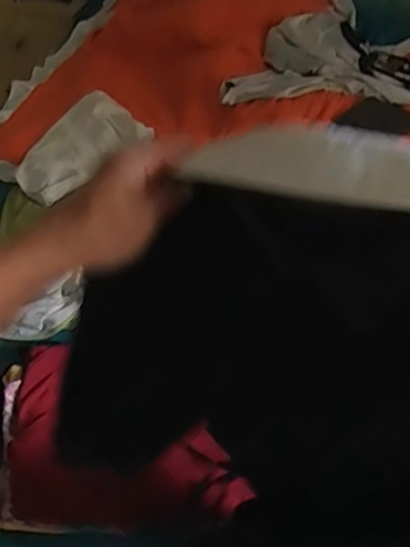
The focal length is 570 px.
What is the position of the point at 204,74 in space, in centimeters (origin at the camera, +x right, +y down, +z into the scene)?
(-0.2, -49.9, 141.5)

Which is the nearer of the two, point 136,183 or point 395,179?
point 395,179

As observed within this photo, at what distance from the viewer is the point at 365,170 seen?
271mm

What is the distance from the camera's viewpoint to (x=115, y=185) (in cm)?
31.8

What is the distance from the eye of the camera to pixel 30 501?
69.9cm

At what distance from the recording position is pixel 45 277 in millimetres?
307

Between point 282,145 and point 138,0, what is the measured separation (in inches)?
57.94

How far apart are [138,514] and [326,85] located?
1.007 m

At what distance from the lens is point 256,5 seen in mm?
1554

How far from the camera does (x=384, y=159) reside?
10.54 inches

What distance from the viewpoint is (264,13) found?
5.105ft

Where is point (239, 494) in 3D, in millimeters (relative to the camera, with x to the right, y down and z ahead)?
(39, 255, 655)

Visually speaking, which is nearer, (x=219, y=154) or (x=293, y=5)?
(x=219, y=154)

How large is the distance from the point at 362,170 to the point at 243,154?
69mm

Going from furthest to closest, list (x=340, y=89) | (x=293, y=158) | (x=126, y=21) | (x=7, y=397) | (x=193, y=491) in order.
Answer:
(x=126, y=21), (x=340, y=89), (x=7, y=397), (x=193, y=491), (x=293, y=158)

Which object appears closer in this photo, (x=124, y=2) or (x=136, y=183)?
(x=136, y=183)

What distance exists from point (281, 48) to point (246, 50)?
92 millimetres

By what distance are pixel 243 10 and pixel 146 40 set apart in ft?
0.888

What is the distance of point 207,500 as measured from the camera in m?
0.669

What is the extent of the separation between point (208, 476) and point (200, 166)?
0.456m

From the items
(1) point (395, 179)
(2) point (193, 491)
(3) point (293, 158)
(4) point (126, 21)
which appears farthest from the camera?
(4) point (126, 21)

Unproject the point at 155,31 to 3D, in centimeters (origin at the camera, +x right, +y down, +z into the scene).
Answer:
(-13.4, -64.8, 150.8)

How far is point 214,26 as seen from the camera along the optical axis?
1.469 m
